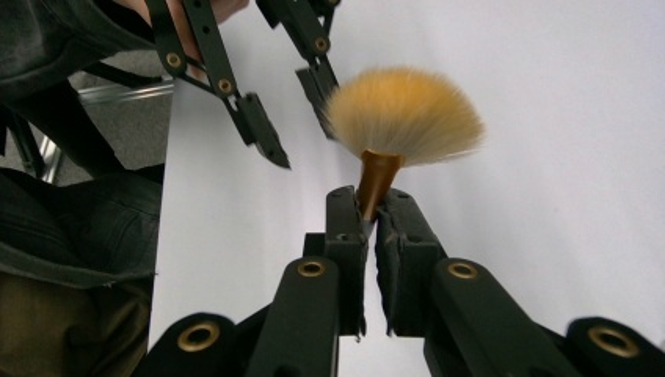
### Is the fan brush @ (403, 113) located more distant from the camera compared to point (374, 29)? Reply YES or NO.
NO

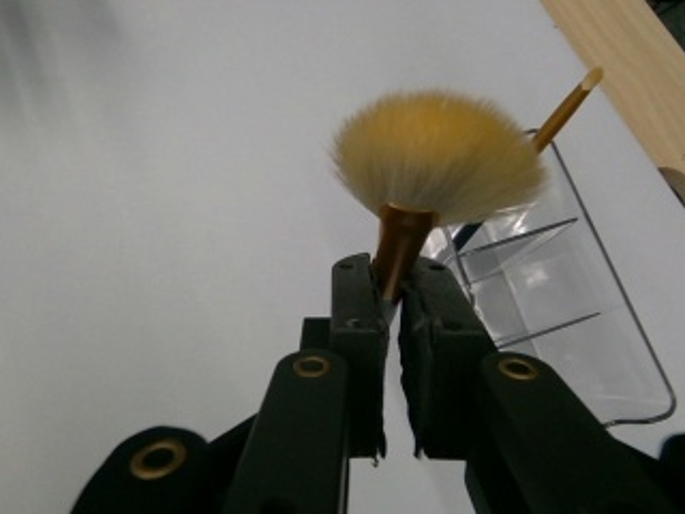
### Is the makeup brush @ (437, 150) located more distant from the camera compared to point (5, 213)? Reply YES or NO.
NO

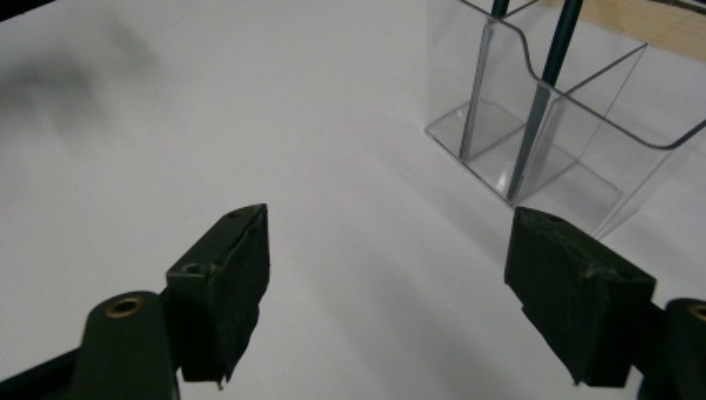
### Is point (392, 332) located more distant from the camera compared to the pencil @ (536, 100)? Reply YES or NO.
YES

